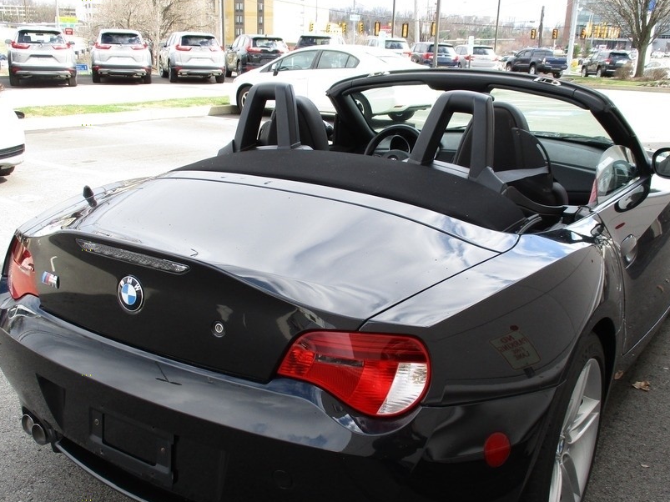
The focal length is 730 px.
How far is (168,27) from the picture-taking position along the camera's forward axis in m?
55.3

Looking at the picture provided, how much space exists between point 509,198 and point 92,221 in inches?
54.1

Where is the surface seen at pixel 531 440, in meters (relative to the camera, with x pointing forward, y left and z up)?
(1.83, -0.50, -0.48)

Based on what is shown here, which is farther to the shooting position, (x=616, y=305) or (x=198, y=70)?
(x=198, y=70)

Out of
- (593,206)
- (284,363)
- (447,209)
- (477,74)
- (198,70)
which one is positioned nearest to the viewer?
(284,363)

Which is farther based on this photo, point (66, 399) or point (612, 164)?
point (612, 164)

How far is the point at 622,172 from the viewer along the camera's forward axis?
3.18 m

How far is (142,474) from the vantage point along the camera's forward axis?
1939mm

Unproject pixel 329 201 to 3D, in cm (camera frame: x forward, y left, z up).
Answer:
(231, 2, 16)

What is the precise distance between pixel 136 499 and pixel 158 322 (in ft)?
1.67

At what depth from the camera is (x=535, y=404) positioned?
6.08 feet

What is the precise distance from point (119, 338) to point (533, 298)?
115 centimetres

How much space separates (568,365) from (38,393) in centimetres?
155

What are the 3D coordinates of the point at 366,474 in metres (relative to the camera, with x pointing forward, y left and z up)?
(1.65, -0.07, -0.51)

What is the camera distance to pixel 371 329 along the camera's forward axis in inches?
67.4

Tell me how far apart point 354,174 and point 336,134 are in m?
1.65

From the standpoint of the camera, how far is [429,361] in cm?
170

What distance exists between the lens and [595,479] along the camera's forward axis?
2.71 meters

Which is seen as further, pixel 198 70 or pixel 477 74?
pixel 198 70

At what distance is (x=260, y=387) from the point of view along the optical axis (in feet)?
5.85

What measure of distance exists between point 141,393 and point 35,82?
2450 cm

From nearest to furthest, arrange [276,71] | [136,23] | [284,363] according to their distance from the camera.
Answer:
[284,363] → [276,71] → [136,23]

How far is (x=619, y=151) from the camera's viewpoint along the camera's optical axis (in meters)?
3.17
